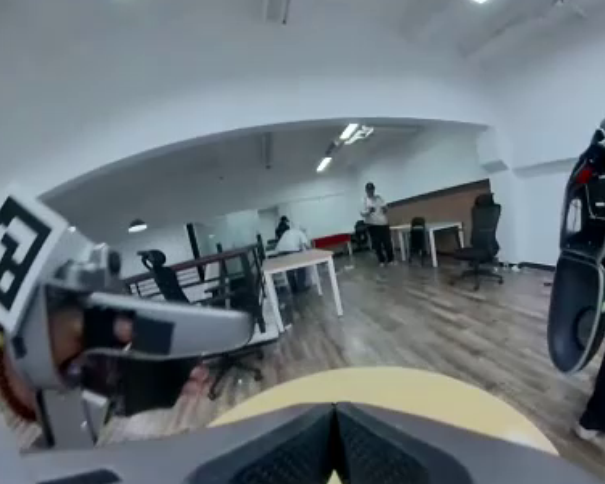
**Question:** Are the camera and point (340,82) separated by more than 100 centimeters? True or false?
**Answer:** true

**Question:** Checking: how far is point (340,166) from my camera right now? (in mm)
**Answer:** 5462 millimeters

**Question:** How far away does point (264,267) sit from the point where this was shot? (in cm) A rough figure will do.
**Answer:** 281 centimeters

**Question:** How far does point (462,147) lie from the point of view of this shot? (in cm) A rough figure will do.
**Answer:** 377 centimeters

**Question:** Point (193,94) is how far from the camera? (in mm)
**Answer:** 2304 millimeters

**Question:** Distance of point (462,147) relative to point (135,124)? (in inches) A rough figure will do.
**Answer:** 189 inches

